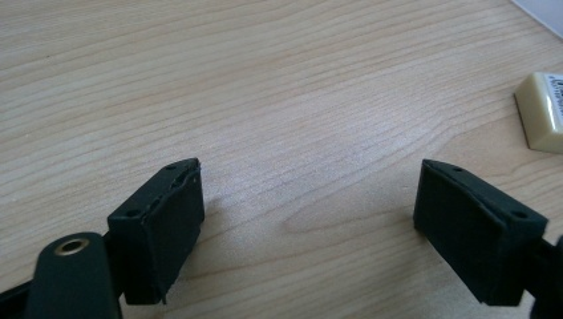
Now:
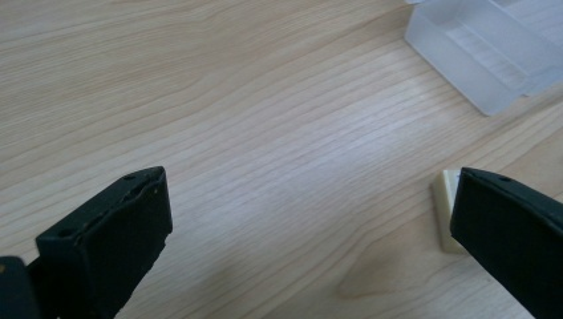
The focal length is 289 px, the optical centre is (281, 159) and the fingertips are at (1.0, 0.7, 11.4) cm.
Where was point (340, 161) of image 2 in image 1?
[420, 69]
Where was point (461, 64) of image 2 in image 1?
out of view
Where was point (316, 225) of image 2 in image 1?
[400, 115]
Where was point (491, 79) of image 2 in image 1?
out of view
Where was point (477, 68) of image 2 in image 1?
out of view
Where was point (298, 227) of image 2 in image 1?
[381, 116]
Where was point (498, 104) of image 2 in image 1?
out of view
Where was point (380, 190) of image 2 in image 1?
[463, 94]
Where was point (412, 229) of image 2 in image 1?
[496, 128]
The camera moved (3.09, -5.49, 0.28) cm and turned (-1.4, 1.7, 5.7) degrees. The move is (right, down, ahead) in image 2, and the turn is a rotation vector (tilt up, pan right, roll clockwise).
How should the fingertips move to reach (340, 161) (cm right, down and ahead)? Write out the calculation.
Same point in image 1: (420, 69)
Lens distortion: small
With the camera's turn undone = (420, 69) rotated by (1.4, -1.7, -5.7) degrees = (401, 50)
Disparity in y = 50 − 161 = -111 px
Pixels from centre = 50 − 159 = -109 px
Depth = (focal length × move down − pixels from centre × move ahead) / disparity = (289 × (-5.49) − (-109) × 0.28) / (-111) = (-1586.61 − (-30.52)) / (-111) = -1556.09 / (-111) = 14.0 cm
Right of the camera = (x − centre x) × depth / focal length = (340 − 281) × 14.0 / 289 = 2.9 cm
Down from the camera = (y − centre y) × depth / focal length = (161 − 159) × 14.0 / 289 = 0.1 cm
From the fingertips = (right, down, depth) − fingertips = (2.9, 0.1, 14.0) − (1.0, 0.7, 11.4) = (1.9, -0.6, 2.6) cm
Is that point where the fingertips would close? no
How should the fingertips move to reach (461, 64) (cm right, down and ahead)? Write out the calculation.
Same point in image 1: out of view, so can't triangulate
Depth ≈ 14.6 cm
Right of the camera = (x − centre x) × depth / focal length = (461 − 281) × 14.6 / 289 = 9.1 cm
Down from the camera = (y − centre y) × depth / focal length = (64 − 159) × 14.6 / 289 = -4.8 cm
From the fingertips = (right, down, depth) − fingertips = (9.1, -4.8, 14.6) − (1.0, 0.7, 11.4) = (8.1, -5.5, 3.2) cm
Is that point where the fingertips would close? no
